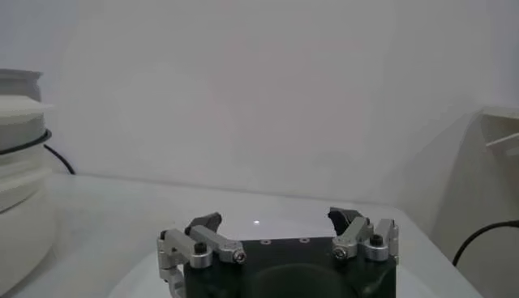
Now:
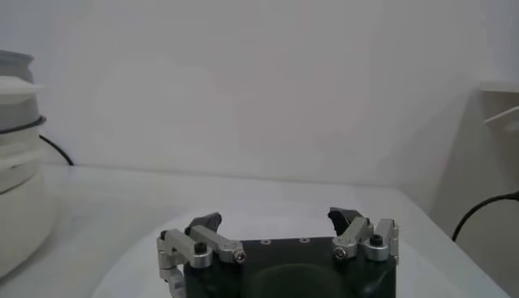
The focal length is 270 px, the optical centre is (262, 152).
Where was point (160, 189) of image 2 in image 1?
[160, 203]
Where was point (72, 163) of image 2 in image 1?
[73, 172]
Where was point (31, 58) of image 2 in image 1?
[39, 74]
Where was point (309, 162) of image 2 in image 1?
[310, 179]
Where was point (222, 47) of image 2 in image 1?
[228, 63]
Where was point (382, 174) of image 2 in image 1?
[383, 194]
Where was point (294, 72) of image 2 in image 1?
[298, 90]
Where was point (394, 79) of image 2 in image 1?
[397, 101]
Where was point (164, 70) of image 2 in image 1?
[169, 83]
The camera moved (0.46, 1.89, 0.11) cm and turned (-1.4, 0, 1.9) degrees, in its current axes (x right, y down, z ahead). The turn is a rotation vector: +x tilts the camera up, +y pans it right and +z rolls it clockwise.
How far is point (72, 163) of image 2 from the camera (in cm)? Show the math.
Same point in image 1: (73, 172)
Lens distortion: small
Corrected for the turn = (73, 172) rotated by (1.4, 0, -1.9) degrees = (74, 172)
Shift in y = 172 - 163 = 9 px, too small to triangulate
Depth by eye ≈ 59.7 cm
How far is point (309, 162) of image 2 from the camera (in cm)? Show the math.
Same point in image 1: (310, 179)
Lens distortion: small
Corrected for the turn = (310, 179) rotated by (1.4, 0, -1.9) degrees = (311, 171)
Shift in y = 171 - 162 = 9 px, too small to triangulate
Depth by eye ≈ 55.3 cm
